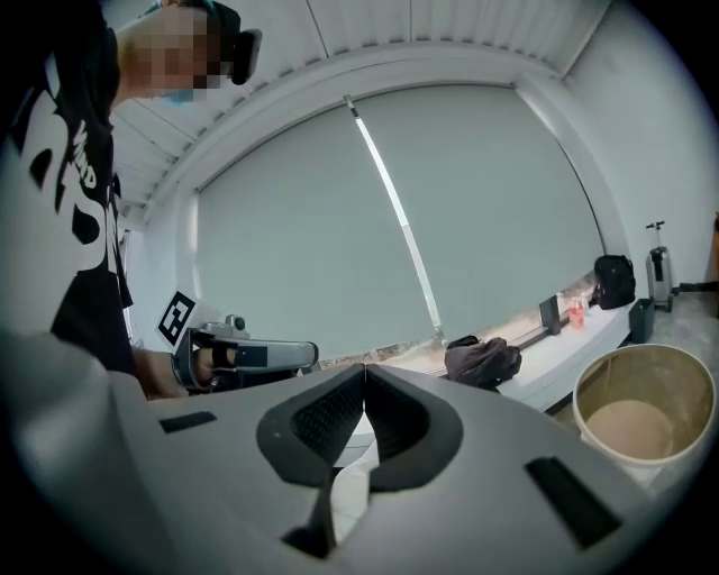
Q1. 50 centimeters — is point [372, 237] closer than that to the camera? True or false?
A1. false

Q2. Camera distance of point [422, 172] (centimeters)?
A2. about 89.0 centimeters

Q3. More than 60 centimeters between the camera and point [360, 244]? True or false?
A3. true

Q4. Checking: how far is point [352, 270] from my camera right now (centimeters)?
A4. about 93.2 centimeters

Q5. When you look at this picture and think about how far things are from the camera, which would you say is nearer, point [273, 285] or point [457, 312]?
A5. point [457, 312]

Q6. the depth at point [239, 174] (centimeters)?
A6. about 111.5 centimeters

